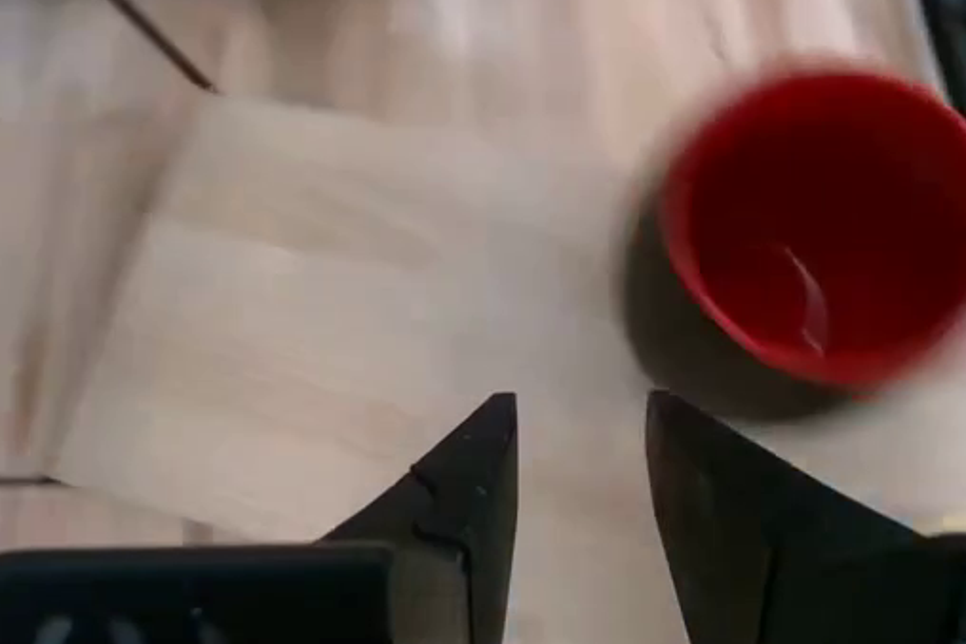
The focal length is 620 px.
Relative to the jaws, the side-to-side position of the red mug at (803, 236) is 10.2 centimetres to the right.
The red mug at (803, 236) sits 25.4 centimetres from the camera.
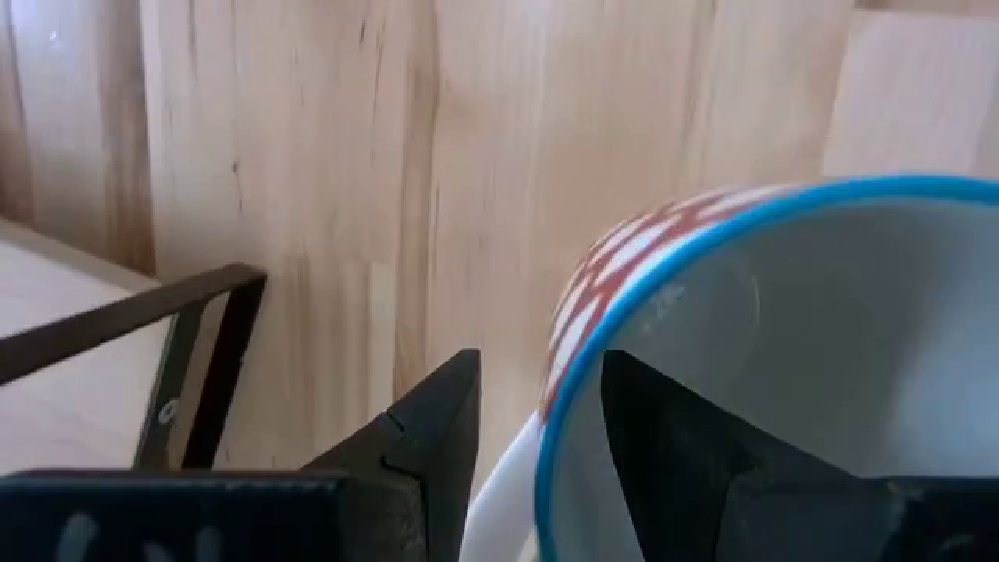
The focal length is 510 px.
Relative to the jaws, the side-to-side position of the white patterned mug at (799, 295) is 8.3 centimetres to the right.
The white patterned mug at (799, 295) sits 15.8 centimetres from the camera.
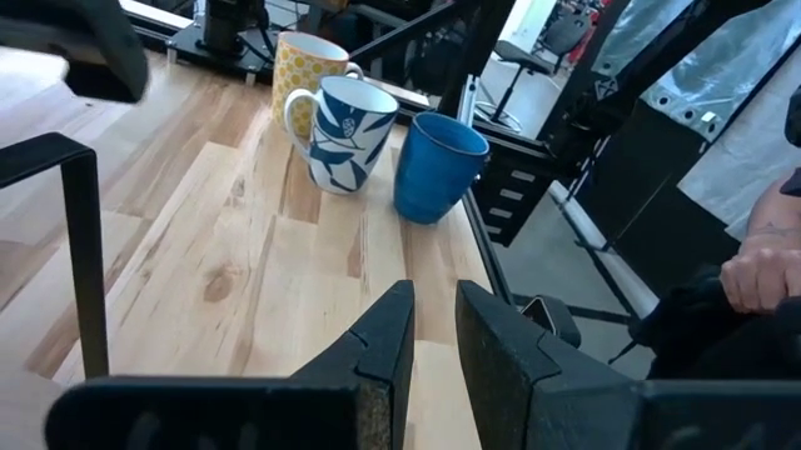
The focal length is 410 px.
Relative to the jaws, the side-to-side position of the handle at (298, 94) is 11.3 centimetres to the left.
The handle at (298, 94) sits 39.3 centimetres from the camera.
